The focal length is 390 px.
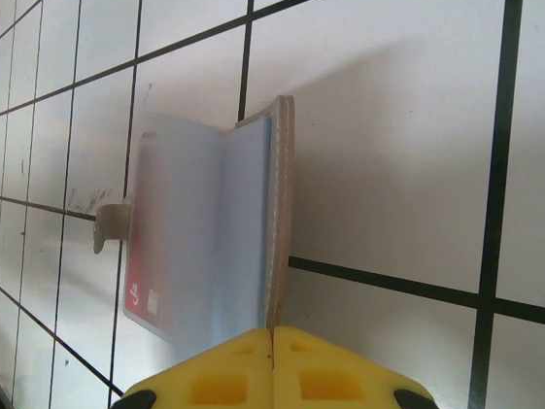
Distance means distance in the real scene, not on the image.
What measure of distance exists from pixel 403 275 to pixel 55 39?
0.36 m

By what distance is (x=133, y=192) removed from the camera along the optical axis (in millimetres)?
209

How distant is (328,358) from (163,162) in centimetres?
13.2

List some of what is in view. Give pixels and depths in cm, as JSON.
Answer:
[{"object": "red card", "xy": [144, 296], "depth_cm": 18.8}, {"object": "card holder", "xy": [207, 223], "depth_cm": 14.9}]

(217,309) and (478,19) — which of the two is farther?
(217,309)

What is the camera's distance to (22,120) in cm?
38.8

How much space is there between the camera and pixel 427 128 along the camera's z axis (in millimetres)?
111

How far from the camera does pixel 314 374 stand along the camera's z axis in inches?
2.75

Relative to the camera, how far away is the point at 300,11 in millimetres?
146

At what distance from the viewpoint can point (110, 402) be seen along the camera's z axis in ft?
0.77

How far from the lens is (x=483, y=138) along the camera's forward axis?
10.2cm

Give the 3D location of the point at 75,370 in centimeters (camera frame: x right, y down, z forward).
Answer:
(-14.2, 12.0, 27.0)

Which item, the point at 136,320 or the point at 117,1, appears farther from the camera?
the point at 117,1

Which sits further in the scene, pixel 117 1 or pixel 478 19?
pixel 117 1

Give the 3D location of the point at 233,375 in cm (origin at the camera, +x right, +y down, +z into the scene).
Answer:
(-0.7, 3.1, 6.9)

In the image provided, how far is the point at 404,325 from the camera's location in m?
0.11

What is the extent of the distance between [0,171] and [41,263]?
18.8cm
